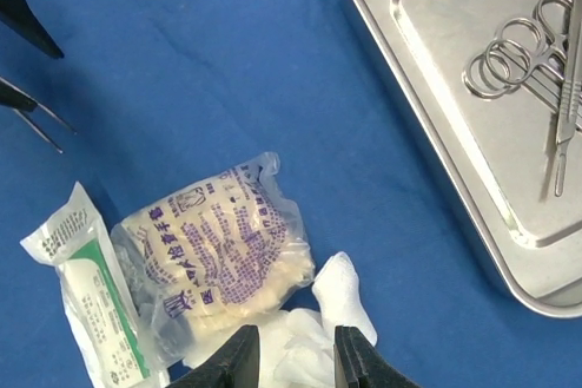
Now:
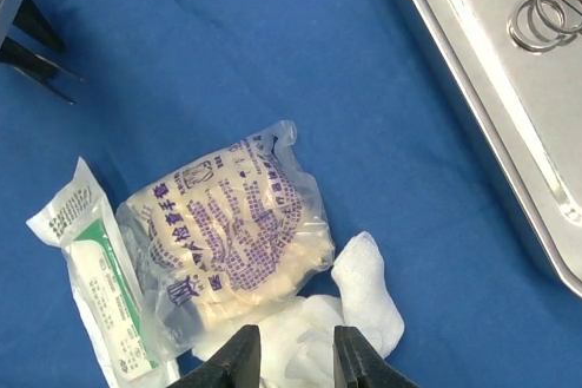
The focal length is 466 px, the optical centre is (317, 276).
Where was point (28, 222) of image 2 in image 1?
[22, 242]
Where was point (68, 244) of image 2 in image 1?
[62, 263]
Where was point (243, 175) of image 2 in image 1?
[233, 200]
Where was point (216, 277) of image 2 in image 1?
[208, 292]
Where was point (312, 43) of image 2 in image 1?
[293, 84]
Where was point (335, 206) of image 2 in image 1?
[313, 230]
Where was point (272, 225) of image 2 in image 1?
[260, 245]
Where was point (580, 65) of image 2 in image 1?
[523, 111]
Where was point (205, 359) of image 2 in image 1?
[196, 366]
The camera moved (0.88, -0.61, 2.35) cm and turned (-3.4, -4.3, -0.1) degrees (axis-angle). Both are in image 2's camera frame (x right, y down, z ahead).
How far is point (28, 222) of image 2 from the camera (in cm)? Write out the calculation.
In image 1: (22, 242)
Lens distortion: small
Without the rotation = (22, 242) rotated by (3.4, 4.3, 0.1) degrees = (67, 216)
Disparity in x = 67 − 28 = 39 px
Pixels from centre = 67 − 317 = -250 px
Depth = (focal length × move right − pixels from centre × move ahead) ÷ disparity = (466 × 0.88 − (-250) × 2.35) ÷ 39 = (410.08 − (-587.5)) ÷ 39 = 997.58 ÷ 39 = 25.6 cm
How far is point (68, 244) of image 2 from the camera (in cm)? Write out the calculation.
In image 1: (62, 263)
Lens distortion: small
Without the rotation = (62, 263) rotated by (3.4, 4.3, 0.1) degrees = (105, 236)
Disparity in x = 105 − 68 = 37 px
Pixels from centre = 105 − 317 = -212 px
Depth = (focal length × move right − pixels from centre × move ahead) ÷ disparity = (466 × 0.88 − (-212) × 2.35) ÷ 37 = (410.08 − (-498.2)) ÷ 37 = 908.28 ÷ 37 = 24.5 cm
